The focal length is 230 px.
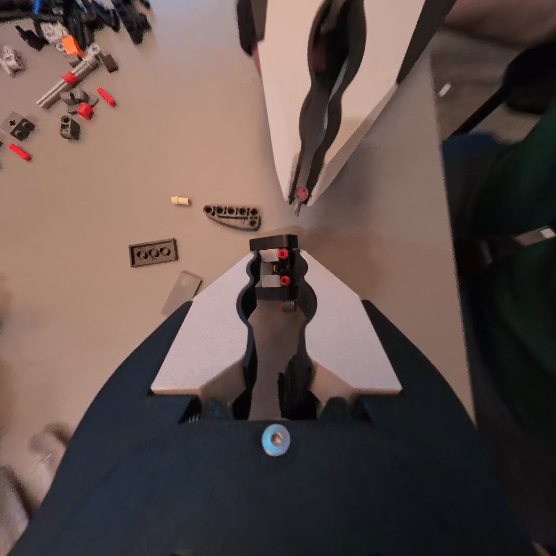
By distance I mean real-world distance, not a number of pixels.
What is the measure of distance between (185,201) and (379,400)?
16.5 centimetres

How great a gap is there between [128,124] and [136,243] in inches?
3.68

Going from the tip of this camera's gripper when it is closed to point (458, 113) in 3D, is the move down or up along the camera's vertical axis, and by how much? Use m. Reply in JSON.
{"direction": "up", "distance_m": 0.694}

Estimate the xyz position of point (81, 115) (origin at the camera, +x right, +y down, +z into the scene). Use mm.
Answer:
(-147, -121, 175)

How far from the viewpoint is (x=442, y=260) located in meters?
0.172

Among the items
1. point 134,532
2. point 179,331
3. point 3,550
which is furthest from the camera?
point 3,550

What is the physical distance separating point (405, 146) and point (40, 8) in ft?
0.989

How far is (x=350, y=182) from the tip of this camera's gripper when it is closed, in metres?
0.083

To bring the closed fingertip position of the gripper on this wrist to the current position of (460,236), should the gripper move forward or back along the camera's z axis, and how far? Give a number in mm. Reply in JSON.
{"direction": "forward", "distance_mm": 90}

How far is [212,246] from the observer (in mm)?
169

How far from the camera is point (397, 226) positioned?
174 millimetres

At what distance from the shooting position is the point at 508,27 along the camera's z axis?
0.202 m

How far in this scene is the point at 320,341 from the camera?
76 mm

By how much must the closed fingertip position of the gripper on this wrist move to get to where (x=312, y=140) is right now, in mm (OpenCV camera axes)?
(27, -91, 29)

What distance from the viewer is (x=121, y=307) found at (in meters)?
0.162

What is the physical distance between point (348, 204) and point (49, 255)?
0.713 feet

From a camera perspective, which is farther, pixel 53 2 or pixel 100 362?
pixel 53 2

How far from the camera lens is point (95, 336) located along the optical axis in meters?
0.159

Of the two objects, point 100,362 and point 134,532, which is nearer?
point 134,532

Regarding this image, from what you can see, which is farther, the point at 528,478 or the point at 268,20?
the point at 528,478

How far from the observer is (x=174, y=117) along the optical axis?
0.590 ft

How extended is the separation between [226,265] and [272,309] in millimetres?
46

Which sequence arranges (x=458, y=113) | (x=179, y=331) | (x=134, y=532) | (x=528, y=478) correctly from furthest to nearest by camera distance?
(x=458, y=113) > (x=528, y=478) > (x=179, y=331) > (x=134, y=532)

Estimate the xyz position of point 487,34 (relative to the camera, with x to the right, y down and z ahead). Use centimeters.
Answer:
(18.9, -22.0, 21.1)

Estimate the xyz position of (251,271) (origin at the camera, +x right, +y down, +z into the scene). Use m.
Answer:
(-0.013, -0.003, 0.116)

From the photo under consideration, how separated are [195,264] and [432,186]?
187 mm

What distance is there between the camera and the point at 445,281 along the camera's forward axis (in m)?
0.170
